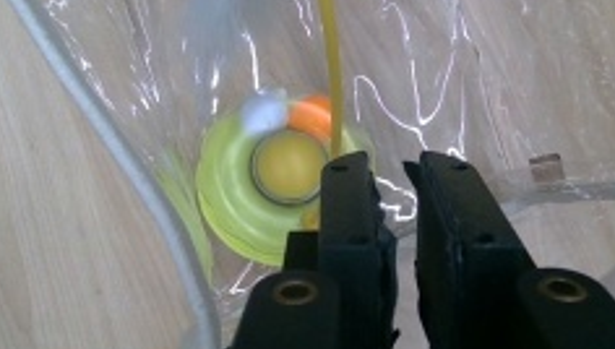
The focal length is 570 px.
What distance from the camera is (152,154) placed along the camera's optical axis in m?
0.311

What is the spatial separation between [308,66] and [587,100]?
179 millimetres

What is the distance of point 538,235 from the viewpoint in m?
0.340

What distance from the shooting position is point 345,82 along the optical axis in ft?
1.072

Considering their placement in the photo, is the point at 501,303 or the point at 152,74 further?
the point at 152,74

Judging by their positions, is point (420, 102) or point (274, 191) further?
point (420, 102)

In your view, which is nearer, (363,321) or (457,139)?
(363,321)

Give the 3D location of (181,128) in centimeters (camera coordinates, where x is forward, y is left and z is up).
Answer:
(31.4, 6.8, 2.5)

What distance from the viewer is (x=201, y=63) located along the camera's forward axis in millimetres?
317

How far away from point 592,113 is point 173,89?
0.257m

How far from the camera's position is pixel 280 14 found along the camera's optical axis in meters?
0.324

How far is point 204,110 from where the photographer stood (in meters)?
0.316

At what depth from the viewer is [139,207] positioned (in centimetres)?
31.0

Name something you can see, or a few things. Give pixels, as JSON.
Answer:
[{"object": "orange ball", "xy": [314, 115]}]

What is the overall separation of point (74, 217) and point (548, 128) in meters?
0.279

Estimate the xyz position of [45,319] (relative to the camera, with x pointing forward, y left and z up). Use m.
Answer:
(0.302, 0.134, -0.074)

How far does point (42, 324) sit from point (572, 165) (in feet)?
1.031

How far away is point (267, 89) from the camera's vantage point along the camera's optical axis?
32.0 centimetres
